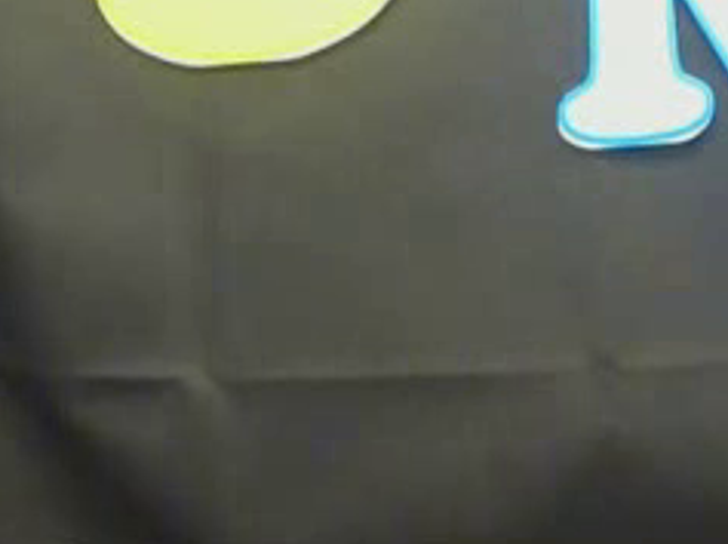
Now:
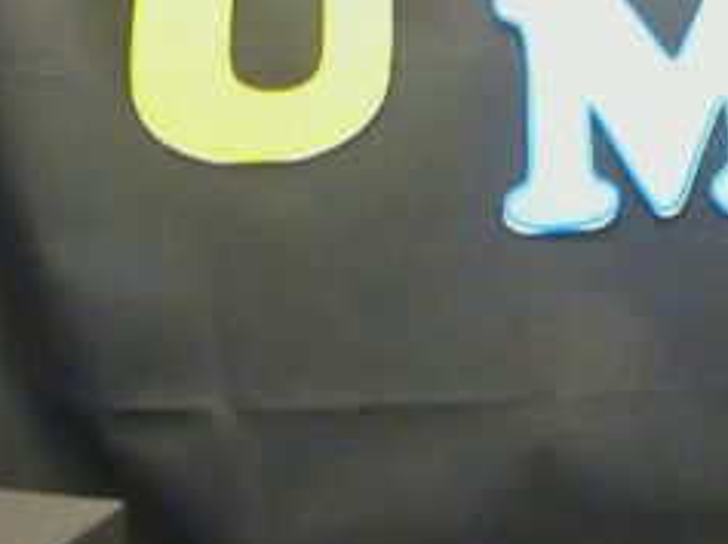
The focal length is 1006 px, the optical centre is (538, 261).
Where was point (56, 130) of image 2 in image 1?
[11, 39]
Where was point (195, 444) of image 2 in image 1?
[168, 421]
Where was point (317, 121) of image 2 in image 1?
[319, 9]
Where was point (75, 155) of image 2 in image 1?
[31, 67]
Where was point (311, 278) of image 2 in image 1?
[313, 212]
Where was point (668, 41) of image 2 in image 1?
out of view
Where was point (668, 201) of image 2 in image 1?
out of view
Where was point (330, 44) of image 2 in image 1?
out of view
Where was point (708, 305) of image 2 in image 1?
out of view
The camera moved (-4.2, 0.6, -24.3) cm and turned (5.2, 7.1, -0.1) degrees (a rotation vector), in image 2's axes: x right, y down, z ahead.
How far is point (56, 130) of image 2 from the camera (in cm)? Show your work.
Same point in image 1: (11, 39)
Lens distortion: too large to triangulate
Depth ≈ 95.7 cm
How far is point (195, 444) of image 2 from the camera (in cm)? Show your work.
Same point in image 1: (168, 421)
Lens distortion: too large to triangulate
Depth ≈ 95.2 cm
